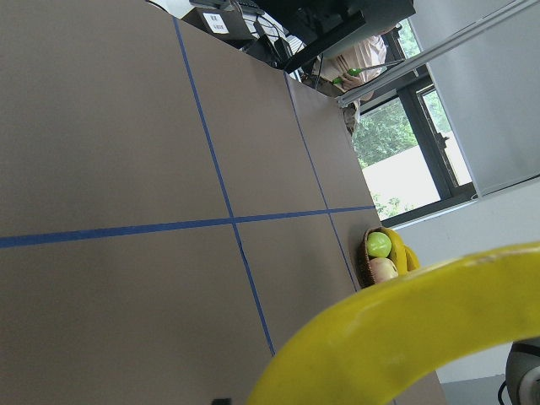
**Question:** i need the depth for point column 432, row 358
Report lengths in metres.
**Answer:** 0.154 metres

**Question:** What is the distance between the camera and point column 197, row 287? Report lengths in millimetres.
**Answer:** 539 millimetres

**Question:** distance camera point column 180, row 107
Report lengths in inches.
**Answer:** 25.4 inches

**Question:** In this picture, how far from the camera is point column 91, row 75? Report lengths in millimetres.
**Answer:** 515 millimetres

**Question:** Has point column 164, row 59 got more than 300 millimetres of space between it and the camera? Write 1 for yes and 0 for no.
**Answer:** 1

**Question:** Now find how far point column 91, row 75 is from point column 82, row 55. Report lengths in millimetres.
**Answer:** 29 millimetres

